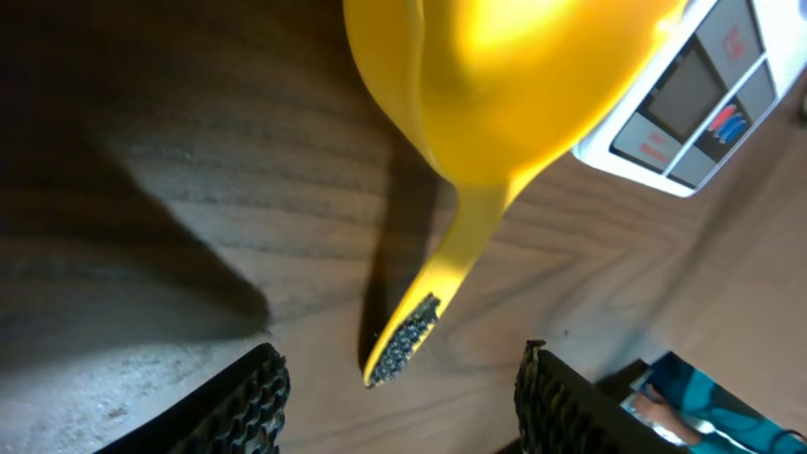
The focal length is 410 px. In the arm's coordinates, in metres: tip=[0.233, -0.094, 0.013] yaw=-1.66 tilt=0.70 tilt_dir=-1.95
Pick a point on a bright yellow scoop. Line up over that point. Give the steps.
Bright yellow scoop: pixel (497, 76)
Where the gripper would land: (340, 302)
Offset right in the picture: about 0.034 m
Offset up in the picture: about 0.058 m
Picture right, in the arm's axes = (cos(yaw), sin(yaw)) = (cos(-1.66), sin(-1.66)) = (-0.089, -0.996)
Picture up, in the arm's axes = (-sin(yaw), cos(yaw)) = (0.996, -0.089)
Move = offset right * picture right + offset up * picture up = 0.034 * (-0.089, -0.996) + 0.058 * (0.996, -0.089) = (0.055, -0.039) m
New position = tip + move = (0.233, -0.094) + (0.055, -0.039) = (0.288, -0.133) m
Length of the move = sqrt(0.055^2 + (-0.039)^2) = 0.067 m
Lined up already (within 0.02 m)? 0.067 >= 0.02, so no
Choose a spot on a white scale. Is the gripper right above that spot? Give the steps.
White scale: pixel (721, 73)
Where the gripper would land: (340, 302)
Offset right in the picture: about 0.146 m
Offset up in the picture: about 0.042 m
Picture right, in the arm's axes = (cos(yaw), sin(yaw)) = (cos(-1.66), sin(-1.66)) = (-0.089, -0.996)
Picture up, in the arm's axes = (-sin(yaw), cos(yaw)) = (0.996, -0.089)
Move = offset right * picture right + offset up * picture up = 0.146 * (-0.089, -0.996) + 0.042 * (0.996, -0.089) = (0.029, -0.149) m
New position = tip + move = (0.233, -0.094) + (0.029, -0.149) = (0.262, -0.243) m
Length of the move = sqrt(0.029^2 + (-0.149)^2) = 0.152 m
Lined up (within 0.02 m)? 0.152 >= 0.02, so no
